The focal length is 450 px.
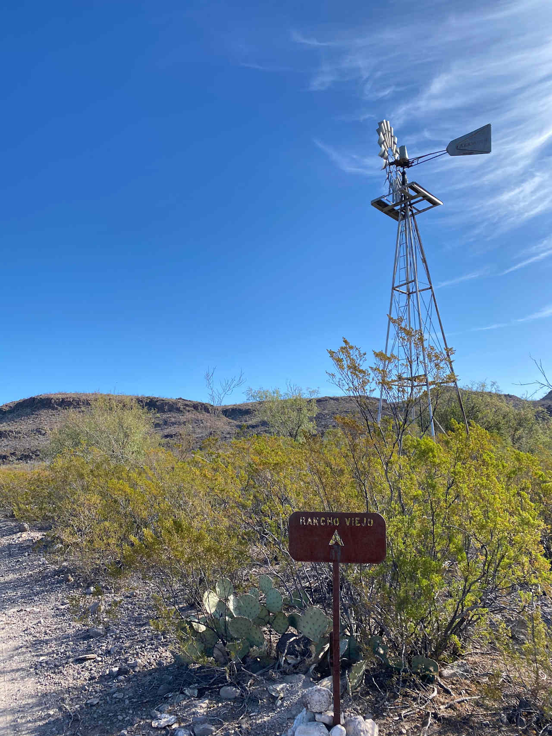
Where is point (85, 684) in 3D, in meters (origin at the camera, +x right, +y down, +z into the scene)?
(-1.69, 2.81, 4.03)

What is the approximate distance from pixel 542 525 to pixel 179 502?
4454mm

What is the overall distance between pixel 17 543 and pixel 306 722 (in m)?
9.12

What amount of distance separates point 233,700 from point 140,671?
117 centimetres

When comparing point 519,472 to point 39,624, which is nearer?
point 519,472

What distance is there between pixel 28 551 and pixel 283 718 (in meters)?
7.78

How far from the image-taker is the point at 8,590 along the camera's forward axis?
22.8 ft

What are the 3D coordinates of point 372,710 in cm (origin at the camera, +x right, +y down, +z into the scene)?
(66, 234, 311)

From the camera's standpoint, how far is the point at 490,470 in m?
3.55

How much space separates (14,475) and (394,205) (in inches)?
539

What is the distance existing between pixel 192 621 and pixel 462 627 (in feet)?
7.26

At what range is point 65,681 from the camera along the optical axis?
412 cm

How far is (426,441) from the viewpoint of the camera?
363cm

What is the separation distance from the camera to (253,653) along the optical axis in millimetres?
3742

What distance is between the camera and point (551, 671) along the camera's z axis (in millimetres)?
2746

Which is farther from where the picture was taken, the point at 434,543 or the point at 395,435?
the point at 395,435

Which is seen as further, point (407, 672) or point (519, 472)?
point (519, 472)

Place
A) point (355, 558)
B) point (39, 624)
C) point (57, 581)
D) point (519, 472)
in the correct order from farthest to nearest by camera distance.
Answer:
point (57, 581), point (39, 624), point (519, 472), point (355, 558)

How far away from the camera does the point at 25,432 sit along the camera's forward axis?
4078cm

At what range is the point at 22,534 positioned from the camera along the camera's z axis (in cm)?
1066

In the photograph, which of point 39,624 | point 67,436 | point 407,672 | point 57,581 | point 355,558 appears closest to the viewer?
point 355,558

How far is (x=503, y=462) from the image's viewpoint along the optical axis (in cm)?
378

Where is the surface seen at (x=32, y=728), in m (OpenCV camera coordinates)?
(-1.85, 2.73, 3.45)
